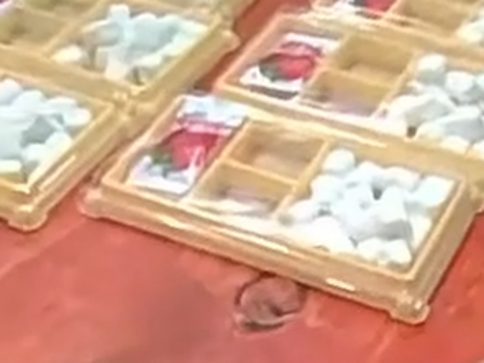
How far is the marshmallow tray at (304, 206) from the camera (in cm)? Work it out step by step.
Edge pixels: (129, 143), (454, 255)
Real size ~ 13.3 cm
Apparent size = sqrt((454 - 129)**2 + (255 - 143)**2) = 344 px
Focal length ~ 1190 px
Distance from the camera = focal length * real size / apparent size = 1190 * 13.3 / 344 = 46.0 cm
